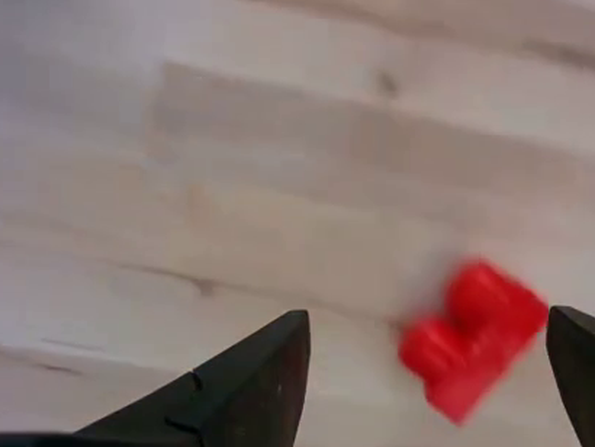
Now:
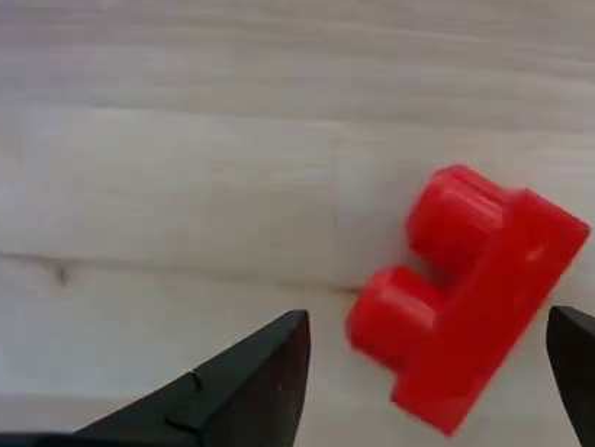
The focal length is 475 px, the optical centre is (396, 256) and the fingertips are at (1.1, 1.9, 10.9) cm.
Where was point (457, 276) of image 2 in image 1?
[475, 329]
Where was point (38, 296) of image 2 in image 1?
[187, 303]
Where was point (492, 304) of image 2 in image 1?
[497, 348]
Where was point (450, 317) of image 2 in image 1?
[469, 353]
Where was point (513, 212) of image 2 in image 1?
[514, 296]
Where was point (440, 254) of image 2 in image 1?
[466, 315]
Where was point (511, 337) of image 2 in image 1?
[509, 368]
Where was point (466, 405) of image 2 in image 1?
[473, 408]
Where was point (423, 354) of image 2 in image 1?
[449, 374]
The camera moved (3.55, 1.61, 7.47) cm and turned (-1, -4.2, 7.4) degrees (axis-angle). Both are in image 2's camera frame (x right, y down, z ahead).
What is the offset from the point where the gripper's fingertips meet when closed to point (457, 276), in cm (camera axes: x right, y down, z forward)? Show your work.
Same point in image 1: (475, 329)
Lens distortion: small
Without the rotation = (475, 329) rotated by (1, 4.2, -7.4) degrees = (519, 308)
Disparity in x = 519 - 457 = 62 px
Pixels from centre = 519 - 396 = 123 px
Depth = (focal length * move right - pixels from centre * move ahead) / disparity = (475 * 3.55 - 123 * 7.47) / 62 = (1686.25 - 918.81) / 62 = 767.44 / 62 = 12.4 cm
Right of the camera = (x - centre x) * depth / focal length = (457 - 396) * 12.4 / 475 = 1.6 cm
Down from the camera = (y - centre y) * depth / focal length = (276 - 256) * 12.4 / 475 = 0.5 cm
From the fingertips = (right, down, depth) - fingertips = (1.6, 0.5, 12.4) - (1.1, 1.9, 10.9) = (0.5, -1.4, 1.5) cm
Is that point where the fingertips would close? no
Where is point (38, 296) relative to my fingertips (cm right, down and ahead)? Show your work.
Same point in image 1: (187, 303)
Lens distortion: small
Without the rotation = (187, 303) rotated by (1, 4.2, -7.4) degrees = (235, 317)
Disparity in x = 235 - 38 = 197 px
Pixels from centre = 235 - 396 = -161 px
Depth = (focal length * move right - pixels from centre * move ahead) / disparity = (475 * 3.55 - (-161) * 7.47) / 197 = (1686.25 - (-1202.67)) / 197 = 2888.92 / 197 = 14.7 cm
Right of the camera = (x - centre x) * depth / focal length = (38 - 396) * 14.7 / 475 = -11.1 cm
Down from the camera = (y - centre y) * depth / focal length = (296 - 256) * 14.7 / 475 = 1.2 cm
From the fingertips = (right, down, depth) - fingertips = (-11.1, 1.2, 14.7) - (1.1, 1.9, 10.9) = (-12.2, -0.7, 3.8) cm
Is that point where the fingertips would close? no
